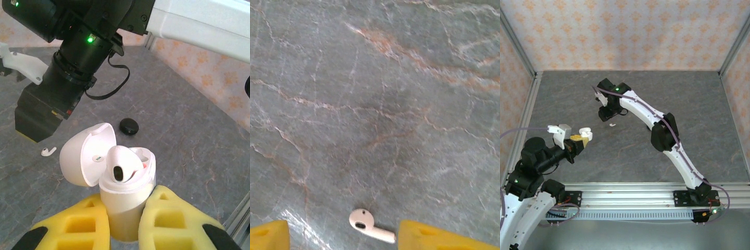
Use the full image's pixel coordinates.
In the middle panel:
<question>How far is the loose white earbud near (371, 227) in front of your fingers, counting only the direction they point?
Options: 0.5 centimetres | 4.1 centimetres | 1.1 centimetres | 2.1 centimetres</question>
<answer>4.1 centimetres</answer>
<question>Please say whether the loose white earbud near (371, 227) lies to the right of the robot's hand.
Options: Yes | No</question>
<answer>Yes</answer>
